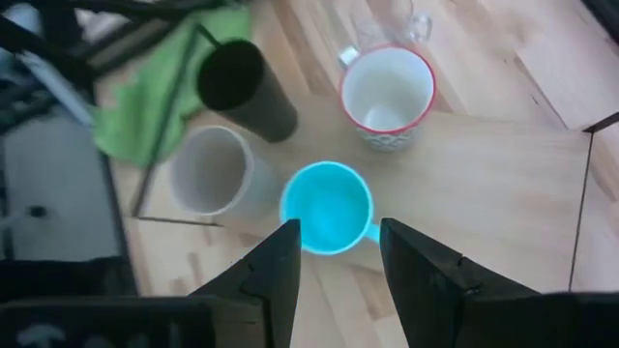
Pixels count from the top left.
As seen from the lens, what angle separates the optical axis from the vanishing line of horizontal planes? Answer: ~71°
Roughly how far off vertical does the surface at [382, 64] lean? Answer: ~7°
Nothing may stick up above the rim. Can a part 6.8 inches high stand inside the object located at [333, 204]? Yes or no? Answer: No
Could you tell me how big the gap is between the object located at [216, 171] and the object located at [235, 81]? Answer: ~0.3 inches
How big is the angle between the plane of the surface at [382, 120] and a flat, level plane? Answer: ~4°
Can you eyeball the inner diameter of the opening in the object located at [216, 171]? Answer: ~3.1 inches
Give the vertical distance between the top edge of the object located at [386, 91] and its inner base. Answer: ~4.1 inches
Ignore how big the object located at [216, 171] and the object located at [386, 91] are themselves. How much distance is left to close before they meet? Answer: ~3.7 inches
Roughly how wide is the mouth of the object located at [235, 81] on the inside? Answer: ~2.8 inches
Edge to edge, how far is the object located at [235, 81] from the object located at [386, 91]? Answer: ~2.3 inches
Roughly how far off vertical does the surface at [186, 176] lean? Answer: ~13°
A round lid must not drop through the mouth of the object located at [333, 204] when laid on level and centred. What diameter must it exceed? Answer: ~3.1 inches
